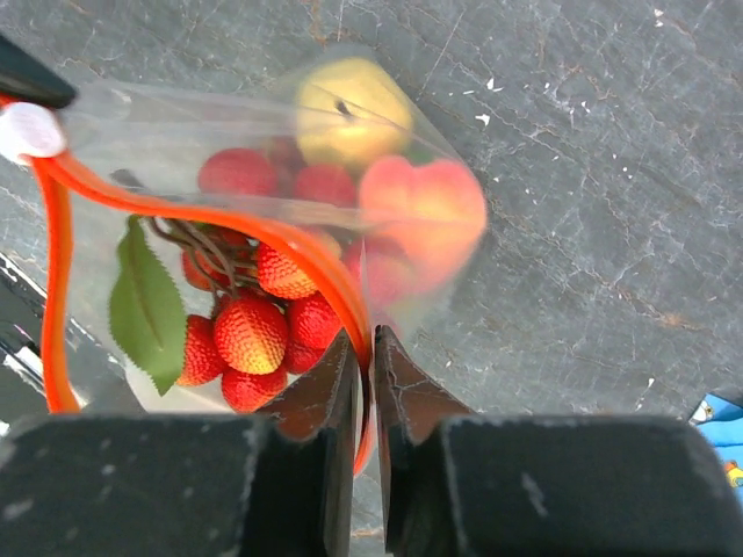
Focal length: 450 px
**If the yellow fruit at column 356, row 122 were pushed sideways until it fit snugly against the green leaf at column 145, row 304, which way would it travel in the photo, left or right?
A) right B) left**
B

**If they were exactly equal in size, which would fill less of the frame: the yellow fruit at column 356, row 122 or the green leaf?
A) the green leaf B) the yellow fruit**
B

**If someone said the yellow fruit at column 356, row 122 is nearer the camera than the green leaf, would they be wrong or right?
A) right B) wrong**
B

**Scanning the photo from right to left, which object comes up first: the yellow fruit at column 356, row 122 or the green leaf?
A) the yellow fruit B) the green leaf**
A

**If a printer prints this photo starting from its top edge, which of the green leaf or the yellow fruit at column 356, row 122 gets printed first?
A) the yellow fruit B) the green leaf**
A

